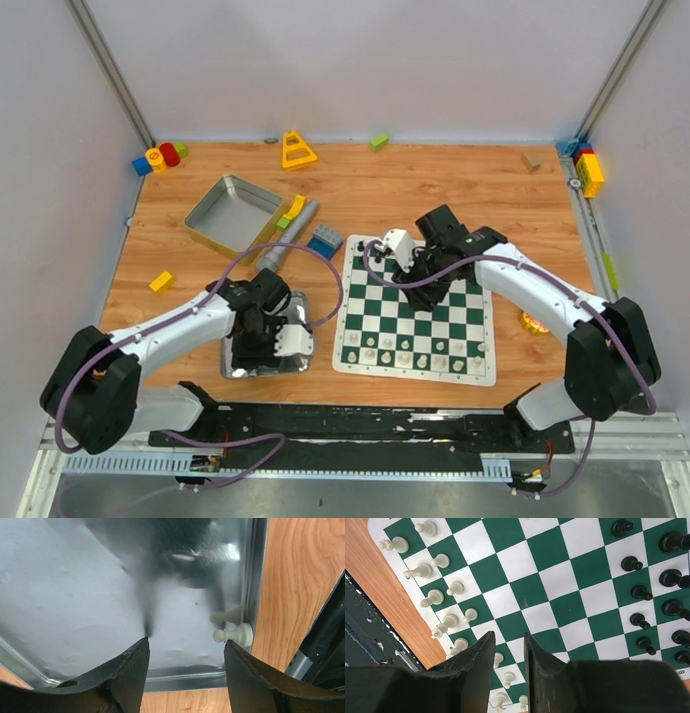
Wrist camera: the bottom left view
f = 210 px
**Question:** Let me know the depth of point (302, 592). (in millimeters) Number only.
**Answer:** 126

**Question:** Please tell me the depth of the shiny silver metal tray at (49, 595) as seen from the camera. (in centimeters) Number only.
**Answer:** 13.4

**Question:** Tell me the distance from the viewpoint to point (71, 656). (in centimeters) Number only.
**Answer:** 17.8

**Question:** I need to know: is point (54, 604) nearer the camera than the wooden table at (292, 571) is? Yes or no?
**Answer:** no

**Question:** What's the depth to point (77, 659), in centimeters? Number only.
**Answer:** 18.1

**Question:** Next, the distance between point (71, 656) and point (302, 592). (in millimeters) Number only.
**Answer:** 175

